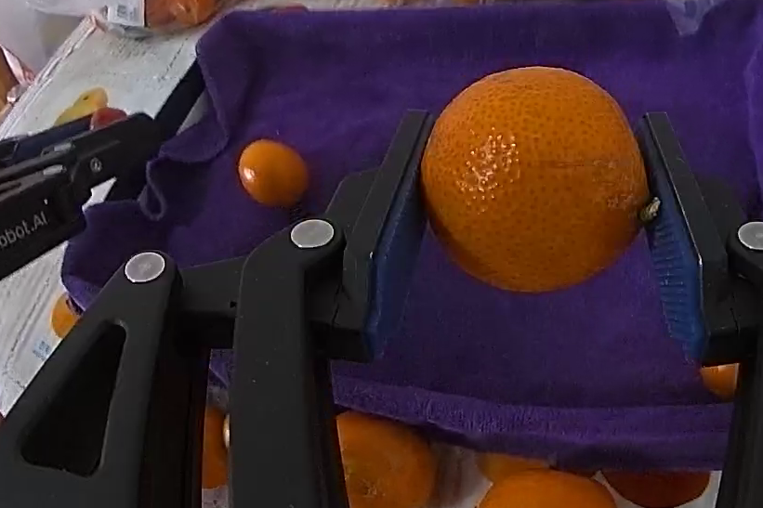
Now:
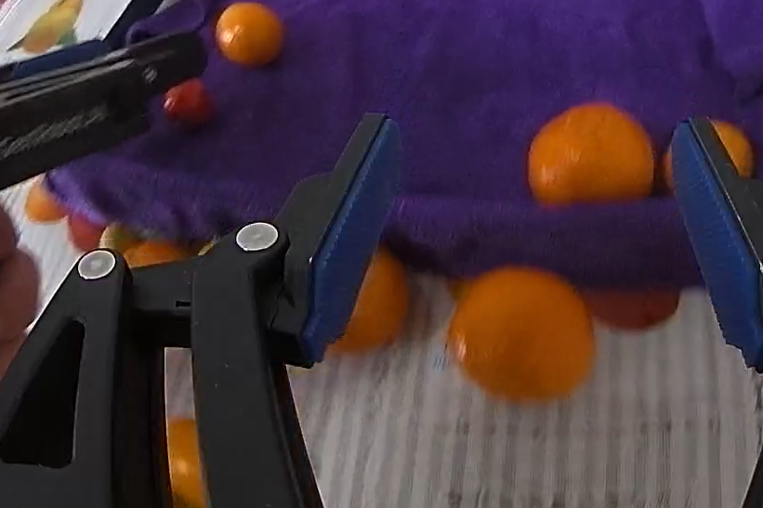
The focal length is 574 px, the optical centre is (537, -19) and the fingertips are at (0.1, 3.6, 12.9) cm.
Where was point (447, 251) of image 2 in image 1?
[477, 437]
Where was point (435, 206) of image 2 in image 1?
[463, 404]
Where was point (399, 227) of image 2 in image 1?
[428, 420]
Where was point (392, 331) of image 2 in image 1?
[420, 503]
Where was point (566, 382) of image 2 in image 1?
out of view
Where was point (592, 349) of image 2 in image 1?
out of view
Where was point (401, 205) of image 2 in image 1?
[430, 400]
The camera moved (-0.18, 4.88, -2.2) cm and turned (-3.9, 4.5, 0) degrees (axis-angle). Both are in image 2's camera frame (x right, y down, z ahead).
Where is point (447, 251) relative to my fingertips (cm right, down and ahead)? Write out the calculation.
Same point in image 1: (477, 437)
Lens distortion: too large to triangulate
Depth by eye ≈ 16.7 cm
Right of the camera ≈ -2.9 cm
Down from the camera ≈ 8.6 cm
Offset = (right, down, depth) - fingertips = (-2.9, 8.6, 16.7) - (0.1, 3.6, 12.9) = (-3.0, 5.0, 3.8) cm
Would closing now pinch that exact spot? no
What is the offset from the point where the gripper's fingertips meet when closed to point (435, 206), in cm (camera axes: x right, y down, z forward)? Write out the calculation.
Same point in image 1: (463, 404)
Lens distortion: too large to triangulate
Depth by eye ≈ 16.5 cm
Right of the camera ≈ -3.1 cm
Down from the camera ≈ 6.9 cm
Offset = (right, down, depth) - fingertips = (-3.1, 6.9, 16.5) - (0.1, 3.6, 12.9) = (-3.2, 3.3, 3.6) cm
Would closing now pinch that exact spot? no
